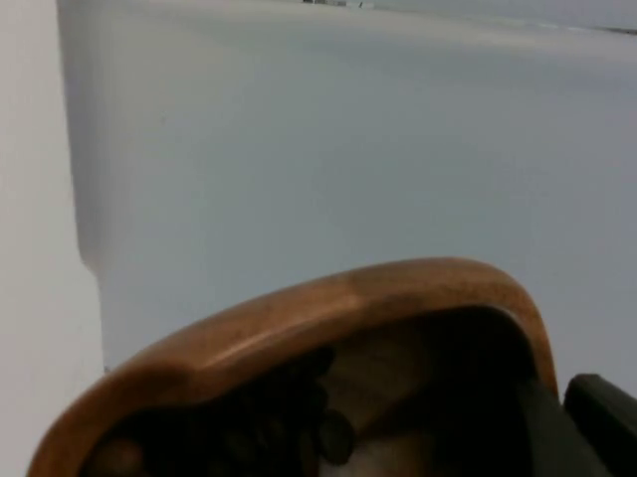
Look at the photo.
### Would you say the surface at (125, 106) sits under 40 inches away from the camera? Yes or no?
Yes.

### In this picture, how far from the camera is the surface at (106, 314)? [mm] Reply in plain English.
From where the picture was taken, the surface at (106, 314) is about 638 millimetres away.

